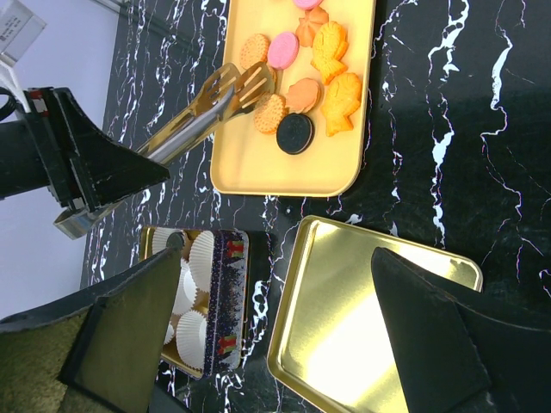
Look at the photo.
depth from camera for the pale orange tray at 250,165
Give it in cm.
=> 43 centimetres.
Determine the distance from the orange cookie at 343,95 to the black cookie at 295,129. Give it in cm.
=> 7 centimetres.
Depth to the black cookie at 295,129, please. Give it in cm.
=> 37 centimetres.
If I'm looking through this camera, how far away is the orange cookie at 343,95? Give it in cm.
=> 33 centimetres.
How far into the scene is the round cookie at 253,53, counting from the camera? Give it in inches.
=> 17 inches.
